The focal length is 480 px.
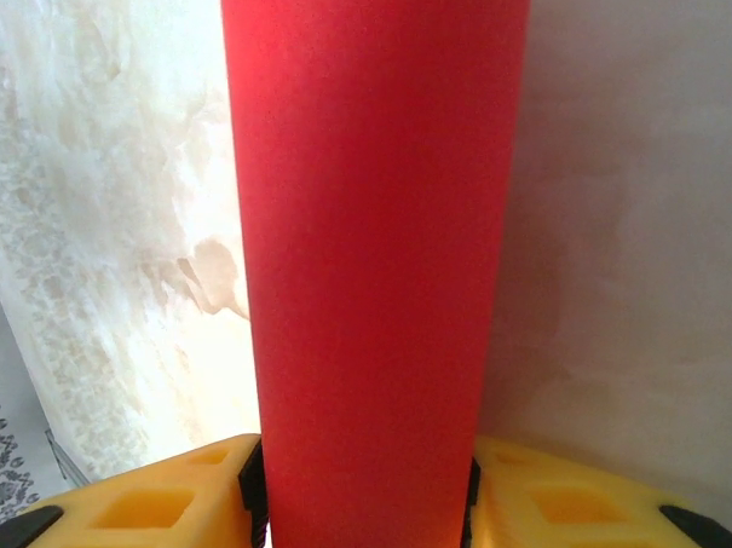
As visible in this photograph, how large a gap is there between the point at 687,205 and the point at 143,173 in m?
0.162

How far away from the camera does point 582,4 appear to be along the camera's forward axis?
0.062m

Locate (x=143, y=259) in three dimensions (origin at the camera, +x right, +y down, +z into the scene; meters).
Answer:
(-0.091, -0.006, 0.192)

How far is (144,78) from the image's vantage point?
0.145 meters

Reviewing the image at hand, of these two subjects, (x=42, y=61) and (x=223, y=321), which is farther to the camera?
(x=42, y=61)

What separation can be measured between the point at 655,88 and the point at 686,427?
48 mm

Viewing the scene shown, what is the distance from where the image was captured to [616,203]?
0.219 ft

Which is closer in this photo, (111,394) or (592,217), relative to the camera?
(592,217)

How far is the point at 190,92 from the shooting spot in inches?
5.11

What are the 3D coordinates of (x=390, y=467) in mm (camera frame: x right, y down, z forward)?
(3, 27, 65)

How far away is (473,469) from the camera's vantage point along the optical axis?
0.078 m

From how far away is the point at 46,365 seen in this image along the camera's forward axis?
0.453 metres

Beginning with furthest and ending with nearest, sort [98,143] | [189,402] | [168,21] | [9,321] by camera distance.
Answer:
[9,321]
[189,402]
[98,143]
[168,21]

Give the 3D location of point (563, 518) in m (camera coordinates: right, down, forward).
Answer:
(0.030, 0.037, 0.071)

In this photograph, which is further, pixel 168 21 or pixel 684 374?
pixel 168 21

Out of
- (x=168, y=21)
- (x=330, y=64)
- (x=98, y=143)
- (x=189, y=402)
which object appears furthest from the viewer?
(x=189, y=402)

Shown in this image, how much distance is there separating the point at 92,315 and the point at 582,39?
290 mm

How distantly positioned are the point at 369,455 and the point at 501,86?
0.160 ft

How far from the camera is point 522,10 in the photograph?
50 millimetres

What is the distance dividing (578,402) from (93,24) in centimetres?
18.1

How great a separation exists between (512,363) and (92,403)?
1.207ft

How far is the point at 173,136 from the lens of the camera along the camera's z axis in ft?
0.472

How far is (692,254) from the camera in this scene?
2.46 inches
